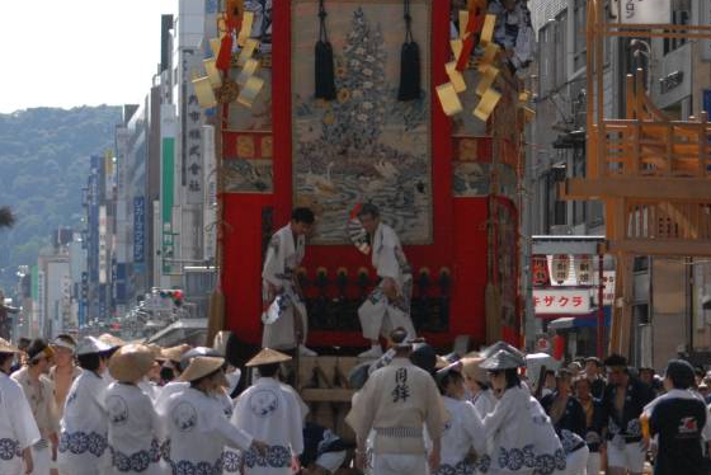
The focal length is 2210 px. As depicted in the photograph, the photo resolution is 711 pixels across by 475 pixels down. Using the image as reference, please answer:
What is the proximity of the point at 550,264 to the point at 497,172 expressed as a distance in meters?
23.0

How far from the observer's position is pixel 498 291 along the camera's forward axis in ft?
80.8

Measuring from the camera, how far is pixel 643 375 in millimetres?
29686

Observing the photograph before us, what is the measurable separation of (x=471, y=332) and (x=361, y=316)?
161 centimetres

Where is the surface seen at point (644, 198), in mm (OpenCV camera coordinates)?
(4243, -572, 32714)

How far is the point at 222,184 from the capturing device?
2496 centimetres

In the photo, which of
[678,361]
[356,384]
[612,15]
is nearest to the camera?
[678,361]

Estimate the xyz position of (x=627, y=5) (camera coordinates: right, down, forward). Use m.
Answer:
(5.18, -4.41, 42.24)

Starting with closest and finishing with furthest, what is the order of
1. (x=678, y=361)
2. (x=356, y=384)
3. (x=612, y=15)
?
(x=678, y=361) < (x=356, y=384) < (x=612, y=15)

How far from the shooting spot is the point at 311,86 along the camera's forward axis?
24.9m

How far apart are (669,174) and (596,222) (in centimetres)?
2270

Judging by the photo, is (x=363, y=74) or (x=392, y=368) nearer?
(x=392, y=368)

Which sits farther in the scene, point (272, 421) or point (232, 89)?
point (232, 89)

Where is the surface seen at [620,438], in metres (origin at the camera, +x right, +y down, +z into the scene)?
(2.94, 2.23, 24.77)

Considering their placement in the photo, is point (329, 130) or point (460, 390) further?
point (329, 130)

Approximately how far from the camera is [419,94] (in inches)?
973

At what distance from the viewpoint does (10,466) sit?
62.2 feet

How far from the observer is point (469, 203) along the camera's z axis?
2479cm

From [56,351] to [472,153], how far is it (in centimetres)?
548

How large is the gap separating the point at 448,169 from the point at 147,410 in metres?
7.62

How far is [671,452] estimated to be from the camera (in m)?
17.1

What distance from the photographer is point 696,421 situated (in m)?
17.1

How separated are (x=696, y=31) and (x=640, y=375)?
9.35 metres
